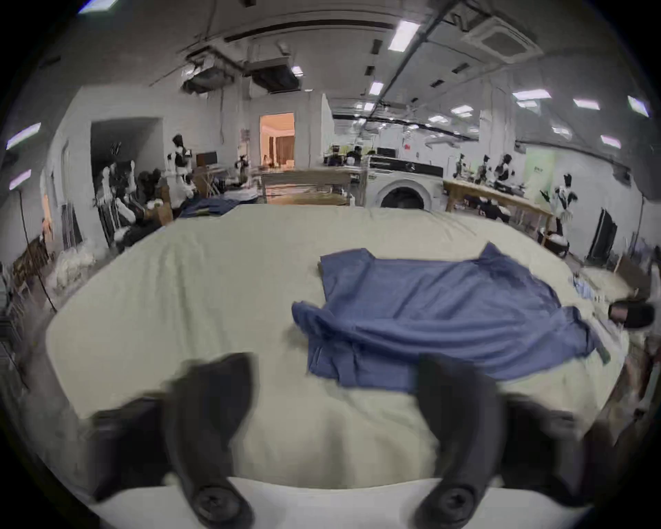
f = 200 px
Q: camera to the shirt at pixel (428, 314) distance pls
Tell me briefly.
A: Its depth is about 28.9cm.
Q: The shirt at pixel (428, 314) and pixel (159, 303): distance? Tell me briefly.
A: Close to 50.7cm.
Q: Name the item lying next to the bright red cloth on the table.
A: The cloth on the table is blue, not red, and I see no red one.
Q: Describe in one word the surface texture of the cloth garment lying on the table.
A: Wrinkled
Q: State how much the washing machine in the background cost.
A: The photo doesn't show what the washing machine cost, so I can't tell.
